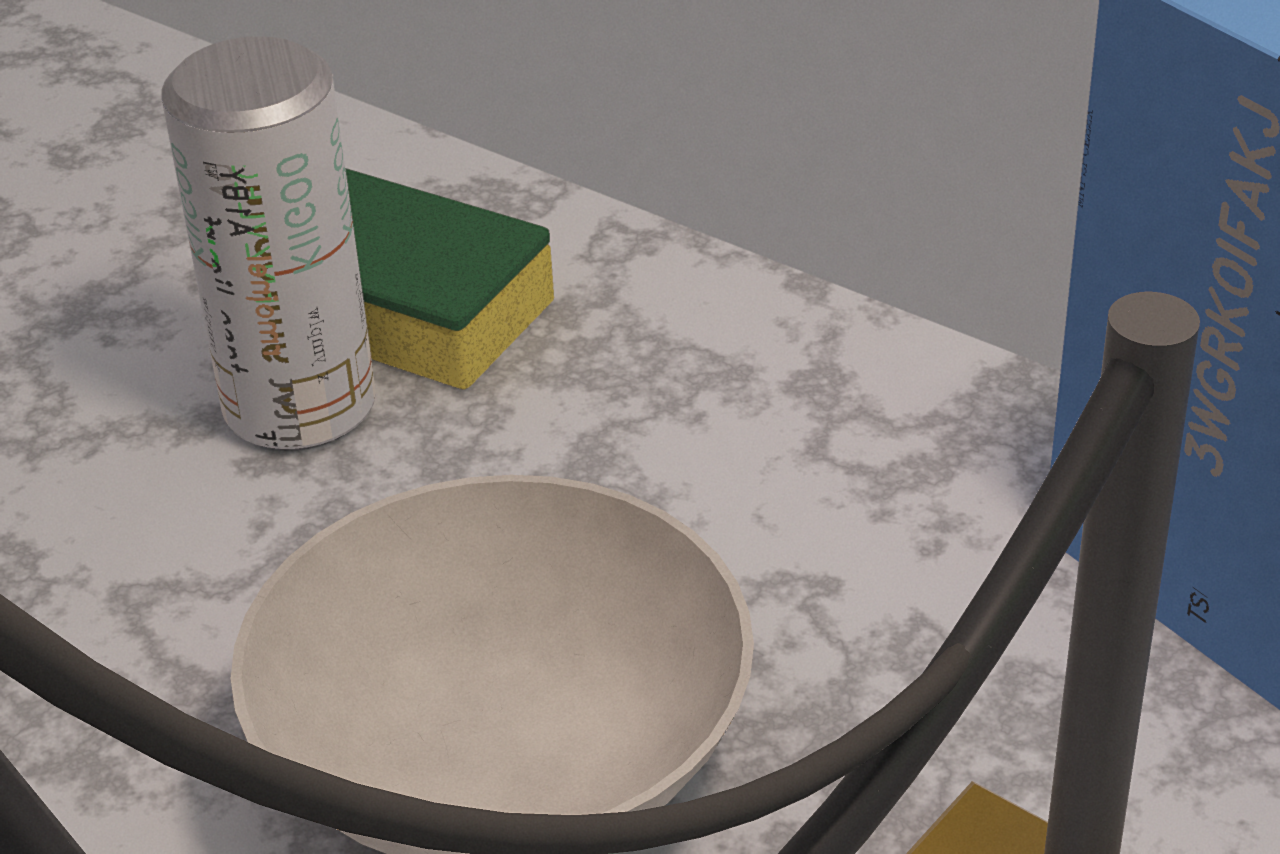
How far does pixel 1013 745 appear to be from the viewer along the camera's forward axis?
0.668 m

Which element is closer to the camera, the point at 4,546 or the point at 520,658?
the point at 520,658

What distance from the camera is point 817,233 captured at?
197.7 cm

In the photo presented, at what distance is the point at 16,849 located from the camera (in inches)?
9.52

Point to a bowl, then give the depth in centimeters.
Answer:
[498, 650], 69.8 centimeters

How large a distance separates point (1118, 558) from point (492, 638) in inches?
10.04

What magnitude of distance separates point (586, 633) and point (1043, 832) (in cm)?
15.2

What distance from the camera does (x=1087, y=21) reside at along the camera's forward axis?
223.9cm

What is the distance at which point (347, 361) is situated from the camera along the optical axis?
0.767 metres

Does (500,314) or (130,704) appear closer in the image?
(130,704)

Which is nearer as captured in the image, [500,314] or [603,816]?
[603,816]

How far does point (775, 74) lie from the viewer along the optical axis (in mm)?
2182

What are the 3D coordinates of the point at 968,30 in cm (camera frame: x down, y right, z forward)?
(-38.4, 31.8, 223.3)

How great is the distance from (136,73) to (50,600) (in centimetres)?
32.5

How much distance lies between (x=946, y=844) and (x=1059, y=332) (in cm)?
127.7

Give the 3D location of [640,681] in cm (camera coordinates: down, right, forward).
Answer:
(7.5, 0.0, 68.0)

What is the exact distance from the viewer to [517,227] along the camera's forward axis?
2.701 feet

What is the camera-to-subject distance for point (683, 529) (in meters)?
0.676

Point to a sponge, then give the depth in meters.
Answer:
(444, 279), 0.800 meters
